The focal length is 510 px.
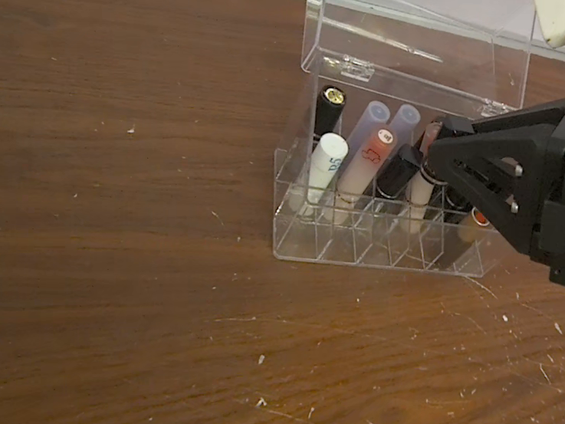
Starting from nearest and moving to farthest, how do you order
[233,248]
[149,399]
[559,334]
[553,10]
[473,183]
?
[553,10]
[473,183]
[149,399]
[233,248]
[559,334]

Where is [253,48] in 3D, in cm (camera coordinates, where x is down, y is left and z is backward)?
(-13.3, 2.2, -47.6)

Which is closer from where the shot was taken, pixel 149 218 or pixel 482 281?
pixel 149 218

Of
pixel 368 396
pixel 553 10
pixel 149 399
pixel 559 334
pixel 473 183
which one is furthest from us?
pixel 559 334

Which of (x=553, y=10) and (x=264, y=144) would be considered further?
(x=264, y=144)

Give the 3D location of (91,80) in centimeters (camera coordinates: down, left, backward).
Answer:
(-8.7, 12.3, -41.5)

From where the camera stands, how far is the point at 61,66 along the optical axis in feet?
1.357

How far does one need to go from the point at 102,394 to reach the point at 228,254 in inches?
3.84

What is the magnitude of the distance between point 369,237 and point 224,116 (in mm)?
142

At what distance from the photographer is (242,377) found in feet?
1.111

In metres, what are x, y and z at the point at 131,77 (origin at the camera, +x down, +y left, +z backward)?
(-0.092, 0.102, -0.425)

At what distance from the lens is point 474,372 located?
14.71 inches

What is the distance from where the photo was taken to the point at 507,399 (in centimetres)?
36.8

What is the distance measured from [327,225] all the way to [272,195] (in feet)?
0.161

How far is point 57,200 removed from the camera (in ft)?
1.200

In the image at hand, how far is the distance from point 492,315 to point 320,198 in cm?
17.2

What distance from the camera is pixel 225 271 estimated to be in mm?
368

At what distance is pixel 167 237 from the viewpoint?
37.0 centimetres

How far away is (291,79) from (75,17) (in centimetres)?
15.7

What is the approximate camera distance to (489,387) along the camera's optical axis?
0.370 metres

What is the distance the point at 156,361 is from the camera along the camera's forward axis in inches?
13.13

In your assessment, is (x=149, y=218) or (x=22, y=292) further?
(x=149, y=218)

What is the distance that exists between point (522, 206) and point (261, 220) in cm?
19.9
